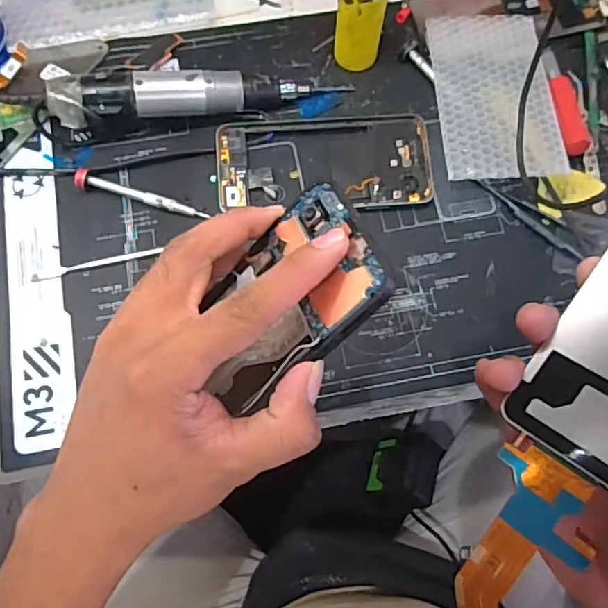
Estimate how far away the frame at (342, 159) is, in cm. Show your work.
Opposite edges: (216, 170), (431, 160)
Actual size ≈ 17.2 cm
Apparent size = √((431 − 216)² + (170 − 160)²) = 215 px
Focal length ≈ 550 px
Depth = focal length × actual size ÷ apparent size = 550 × 17.2 ÷ 215 = 44.0 cm
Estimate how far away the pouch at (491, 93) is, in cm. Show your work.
Opposite edges: (480, 15), (507, 180)
Actual size ≈ 13.3 cm
Apparent size = √((507 − 480)² + (180 − 15)²) = 167 px
Depth = focal length × actual size ÷ apparent size = 550 × 13.3 ÷ 167 = 43.8 cm
